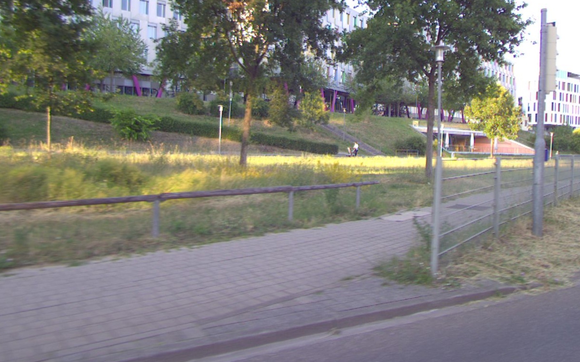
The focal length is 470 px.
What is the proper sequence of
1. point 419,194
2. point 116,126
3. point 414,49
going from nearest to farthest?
1. point 419,194
2. point 414,49
3. point 116,126

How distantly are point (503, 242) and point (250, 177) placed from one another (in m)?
7.34

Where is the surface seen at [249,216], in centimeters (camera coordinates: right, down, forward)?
(-66, 55, 791)

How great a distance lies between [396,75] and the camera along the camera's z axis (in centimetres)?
1754

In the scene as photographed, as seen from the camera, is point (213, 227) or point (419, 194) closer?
point (213, 227)

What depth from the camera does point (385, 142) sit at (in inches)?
2574

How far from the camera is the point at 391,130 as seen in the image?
7059cm

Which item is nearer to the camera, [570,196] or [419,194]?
[419,194]

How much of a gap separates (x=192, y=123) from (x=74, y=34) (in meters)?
39.2

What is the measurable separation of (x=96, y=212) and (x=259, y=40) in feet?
32.5

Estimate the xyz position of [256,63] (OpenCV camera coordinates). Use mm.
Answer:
(-1422, -4879, 20188)

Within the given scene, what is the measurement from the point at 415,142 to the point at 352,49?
48.6 meters

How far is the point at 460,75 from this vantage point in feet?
65.7

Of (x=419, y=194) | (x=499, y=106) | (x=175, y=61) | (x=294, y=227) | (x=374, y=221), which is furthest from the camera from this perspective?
(x=499, y=106)

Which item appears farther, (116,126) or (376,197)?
(116,126)

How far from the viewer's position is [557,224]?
8.47 m

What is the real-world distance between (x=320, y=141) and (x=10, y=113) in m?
31.2

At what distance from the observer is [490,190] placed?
6988 mm

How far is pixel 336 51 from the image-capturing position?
18877mm

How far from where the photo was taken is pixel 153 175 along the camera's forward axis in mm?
10996

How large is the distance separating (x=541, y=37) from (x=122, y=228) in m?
7.31

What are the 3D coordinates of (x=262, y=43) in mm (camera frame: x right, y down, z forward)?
(-1107, -5449, 19257)

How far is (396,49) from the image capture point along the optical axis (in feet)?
55.7
